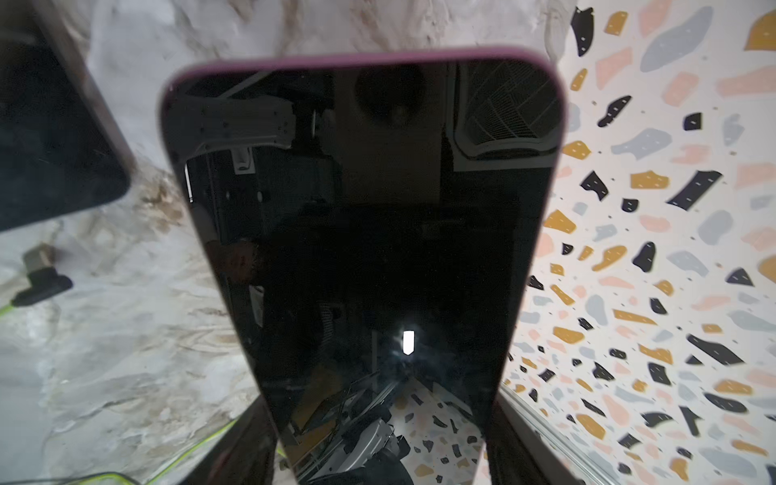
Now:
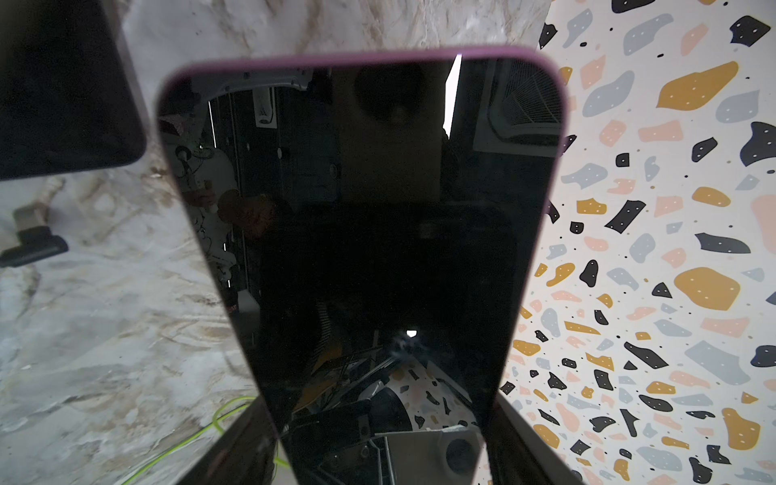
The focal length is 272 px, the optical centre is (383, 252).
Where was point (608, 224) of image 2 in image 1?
[670, 201]
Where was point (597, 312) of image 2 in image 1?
[653, 300]
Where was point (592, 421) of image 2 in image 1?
[644, 416]
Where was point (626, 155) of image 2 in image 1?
[697, 116]
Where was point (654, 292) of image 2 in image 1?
[729, 279]
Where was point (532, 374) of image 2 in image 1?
[575, 362]
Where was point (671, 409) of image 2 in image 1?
[745, 410]
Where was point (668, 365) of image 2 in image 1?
[744, 363]
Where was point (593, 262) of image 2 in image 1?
[650, 244]
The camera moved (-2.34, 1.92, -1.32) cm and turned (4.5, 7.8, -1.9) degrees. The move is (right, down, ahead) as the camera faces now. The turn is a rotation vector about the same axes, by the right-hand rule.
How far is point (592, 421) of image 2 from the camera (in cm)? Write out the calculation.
Match in image 1: (644, 416)
Lens distortion: small, but non-square pixels can throw off triangulation
Depth by eye ≈ 59.0 cm
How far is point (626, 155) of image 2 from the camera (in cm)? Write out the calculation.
Match in image 1: (697, 116)
Lens distortion: small, but non-square pixels can throw off triangulation
Depth by eye ≈ 38.7 cm
